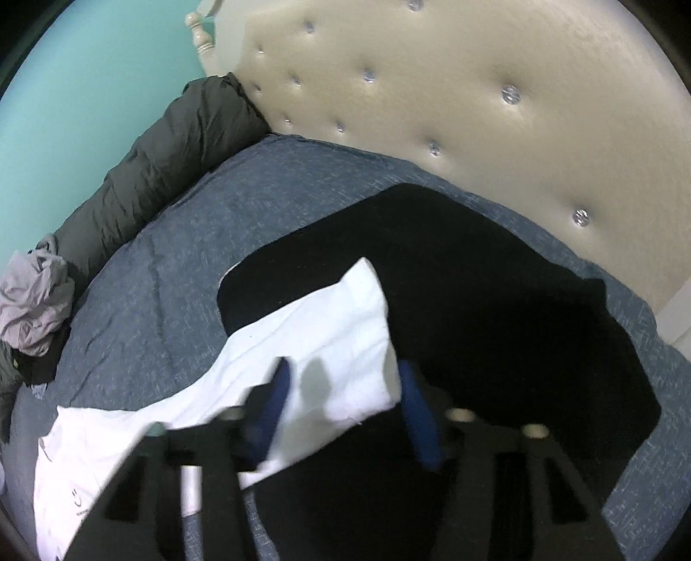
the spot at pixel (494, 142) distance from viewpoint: 20 cm
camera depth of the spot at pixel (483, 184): 25 cm
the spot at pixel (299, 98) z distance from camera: 39 cm
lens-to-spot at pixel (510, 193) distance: 23 cm
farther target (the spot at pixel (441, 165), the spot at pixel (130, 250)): the spot at pixel (130, 250)
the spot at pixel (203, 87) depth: 44 cm
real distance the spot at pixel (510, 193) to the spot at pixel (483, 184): 3 cm
